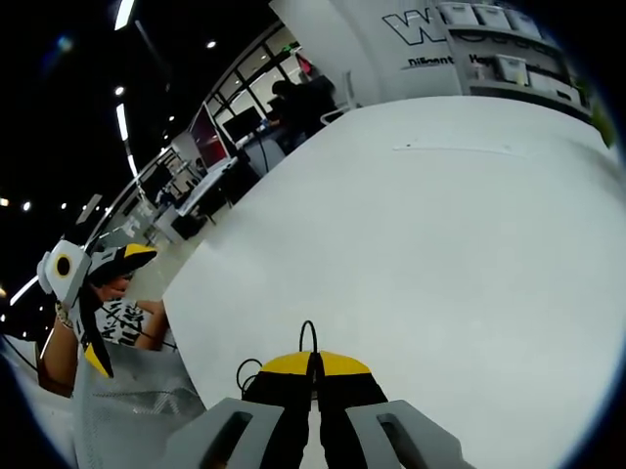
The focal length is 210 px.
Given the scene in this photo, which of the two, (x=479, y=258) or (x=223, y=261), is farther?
(x=223, y=261)

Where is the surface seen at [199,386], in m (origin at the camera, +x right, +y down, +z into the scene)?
(-0.164, 0.193, 0.212)

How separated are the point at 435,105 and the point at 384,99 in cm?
129.3

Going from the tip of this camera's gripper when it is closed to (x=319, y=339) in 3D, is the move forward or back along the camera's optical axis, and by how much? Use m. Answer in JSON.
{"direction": "forward", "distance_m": 0.070}

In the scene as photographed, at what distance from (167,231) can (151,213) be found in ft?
5.639

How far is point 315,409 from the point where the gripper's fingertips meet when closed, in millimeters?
83

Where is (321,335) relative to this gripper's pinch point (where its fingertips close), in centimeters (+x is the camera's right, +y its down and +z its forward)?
(0.2, 2.5, 7.2)

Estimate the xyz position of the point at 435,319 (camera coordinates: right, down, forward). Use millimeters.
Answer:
(106, 61, 152)

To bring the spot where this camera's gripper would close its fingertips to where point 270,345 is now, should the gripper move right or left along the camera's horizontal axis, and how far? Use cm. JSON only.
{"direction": "left", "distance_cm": 5.5}

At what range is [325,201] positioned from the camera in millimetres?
366

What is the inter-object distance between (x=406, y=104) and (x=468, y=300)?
2.810 ft

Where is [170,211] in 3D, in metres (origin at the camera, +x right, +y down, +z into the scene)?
(-2.480, -0.664, 2.882)

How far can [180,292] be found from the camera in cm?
42.0

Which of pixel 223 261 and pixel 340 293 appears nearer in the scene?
pixel 340 293

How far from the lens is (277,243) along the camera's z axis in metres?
0.347

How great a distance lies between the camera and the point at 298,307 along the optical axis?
23.6cm

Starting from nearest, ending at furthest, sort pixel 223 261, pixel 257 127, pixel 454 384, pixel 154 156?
1. pixel 454 384
2. pixel 223 261
3. pixel 257 127
4. pixel 154 156

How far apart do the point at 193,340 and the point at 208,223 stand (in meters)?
3.275

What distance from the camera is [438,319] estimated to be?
151 millimetres

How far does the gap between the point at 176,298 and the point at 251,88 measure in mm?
4081

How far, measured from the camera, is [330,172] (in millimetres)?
447

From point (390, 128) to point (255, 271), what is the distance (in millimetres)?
524

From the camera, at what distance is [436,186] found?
0.848ft

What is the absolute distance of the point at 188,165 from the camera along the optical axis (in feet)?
10.379

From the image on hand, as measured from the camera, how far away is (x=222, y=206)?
3268 mm

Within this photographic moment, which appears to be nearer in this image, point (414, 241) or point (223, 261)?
point (414, 241)

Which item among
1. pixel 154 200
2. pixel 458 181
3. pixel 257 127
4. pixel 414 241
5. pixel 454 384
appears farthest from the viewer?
pixel 154 200
